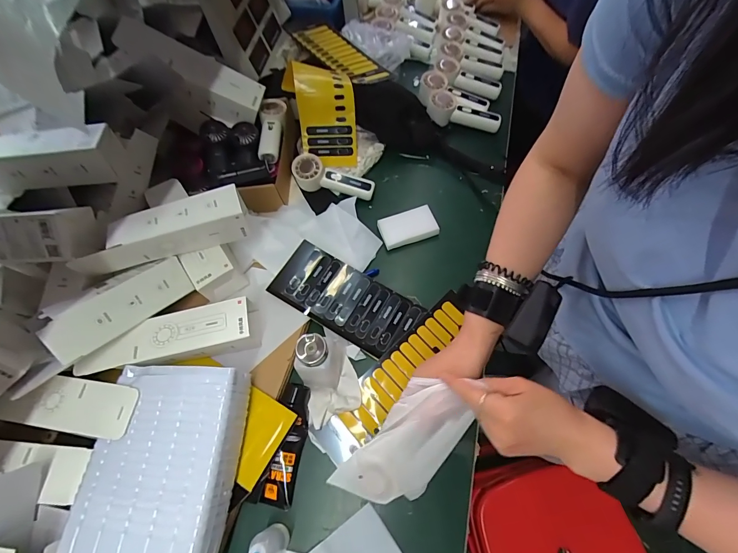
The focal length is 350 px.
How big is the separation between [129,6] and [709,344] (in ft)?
3.34

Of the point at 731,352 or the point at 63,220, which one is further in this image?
the point at 63,220

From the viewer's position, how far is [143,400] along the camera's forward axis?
1.473 ft

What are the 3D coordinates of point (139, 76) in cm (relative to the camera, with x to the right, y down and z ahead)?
(-38.8, -33.9, 59.9)

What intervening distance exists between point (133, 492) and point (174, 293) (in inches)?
10.20

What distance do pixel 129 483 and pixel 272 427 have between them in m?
0.17

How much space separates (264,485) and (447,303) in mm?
373

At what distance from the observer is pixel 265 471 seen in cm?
47.0

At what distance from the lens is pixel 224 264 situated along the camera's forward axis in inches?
21.58

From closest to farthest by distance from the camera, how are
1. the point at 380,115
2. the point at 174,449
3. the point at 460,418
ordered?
the point at 460,418 < the point at 174,449 < the point at 380,115

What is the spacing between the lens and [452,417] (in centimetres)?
36.9

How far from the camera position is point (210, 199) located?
0.53 m

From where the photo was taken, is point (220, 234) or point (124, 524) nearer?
point (124, 524)

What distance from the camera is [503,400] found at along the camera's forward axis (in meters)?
0.32

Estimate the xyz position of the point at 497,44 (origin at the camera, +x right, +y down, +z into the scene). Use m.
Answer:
(0.314, -0.567, 0.865)

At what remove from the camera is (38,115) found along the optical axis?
0.56 m

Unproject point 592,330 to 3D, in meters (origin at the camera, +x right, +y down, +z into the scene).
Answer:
(0.248, 0.060, 0.392)

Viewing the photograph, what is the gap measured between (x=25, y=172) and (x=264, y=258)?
0.35 meters

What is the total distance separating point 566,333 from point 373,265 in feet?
1.05

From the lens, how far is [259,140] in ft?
2.25

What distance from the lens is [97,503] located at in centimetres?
40.6

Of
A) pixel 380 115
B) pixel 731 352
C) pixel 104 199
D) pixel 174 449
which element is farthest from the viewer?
pixel 380 115

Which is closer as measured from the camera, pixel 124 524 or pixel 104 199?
pixel 124 524
